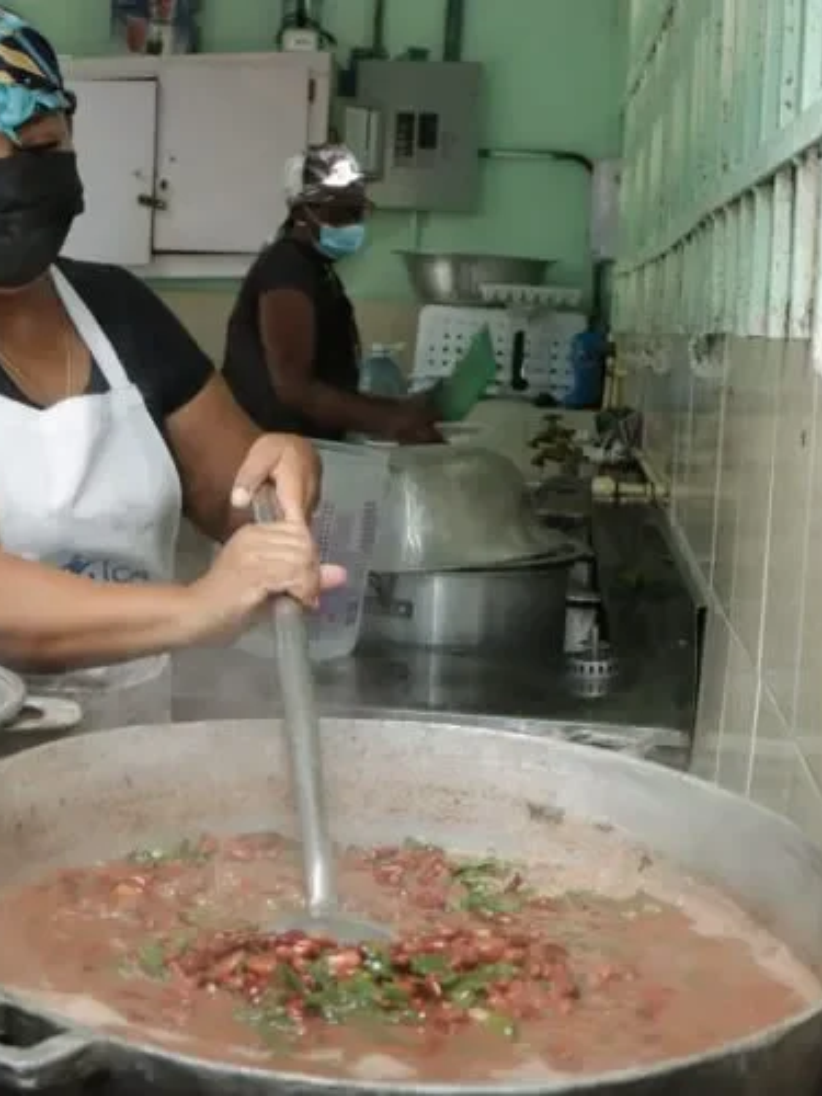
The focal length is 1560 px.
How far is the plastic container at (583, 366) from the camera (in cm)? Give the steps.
Edges: (591, 326), (581, 408)
Physical size ≈ 22.3 cm
Size in pixels = sqrt((591 - 581)^2 + (408 - 326)^2) = 83 px
Distance from the camera = focal length * physical size / size in pixels = 1560 * 22.3 / 83 = 419.1 cm
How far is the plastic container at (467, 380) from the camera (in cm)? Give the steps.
Edges: (494, 344), (438, 417)
Physical size ≈ 19.7 cm
Size in pixels = sqrt((494 - 438)^2 + (417 - 344)^2) = 92 px
Distance from the camera = focal length * physical size / size in pixels = 1560 * 19.7 / 92 = 334.0 cm
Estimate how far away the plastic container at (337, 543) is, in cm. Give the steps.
Edges: (389, 451), (312, 660)
Physical size ≈ 27.1 cm
Size in pixels = sqrt((389 - 312)^2 + (660 - 451)^2) = 223 px
Distance from the camera = focal length * physical size / size in pixels = 1560 * 27.1 / 223 = 189.6 cm
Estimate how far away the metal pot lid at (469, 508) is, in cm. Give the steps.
Edges: (376, 541), (565, 541)
Physical size ≈ 22.8 cm
Size in pixels = 565 - 376 = 189 px
Distance from the camera = focal length * physical size / size in pixels = 1560 * 22.8 / 189 = 188.2 cm
